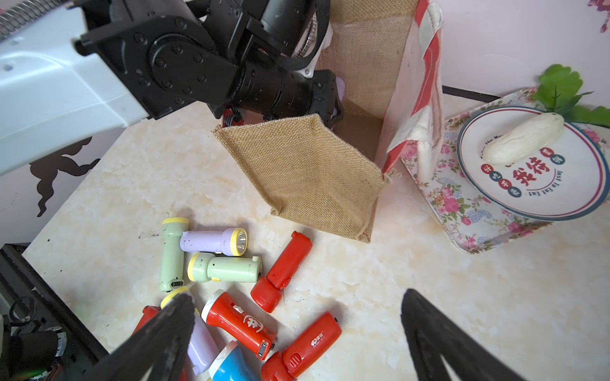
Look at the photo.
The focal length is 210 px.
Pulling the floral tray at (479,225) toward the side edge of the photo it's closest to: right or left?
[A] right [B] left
A
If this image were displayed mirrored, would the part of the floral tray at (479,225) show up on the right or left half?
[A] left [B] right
A
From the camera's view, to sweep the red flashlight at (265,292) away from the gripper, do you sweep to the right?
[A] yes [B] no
B
